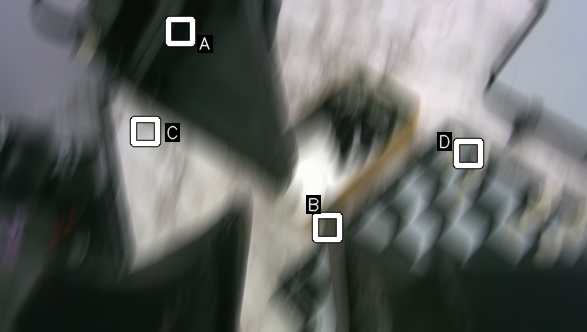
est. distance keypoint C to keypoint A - 18 inches.
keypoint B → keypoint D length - 12 inches.
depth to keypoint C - 21 inches.
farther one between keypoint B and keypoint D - Keypoint D.
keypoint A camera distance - 5 inches.
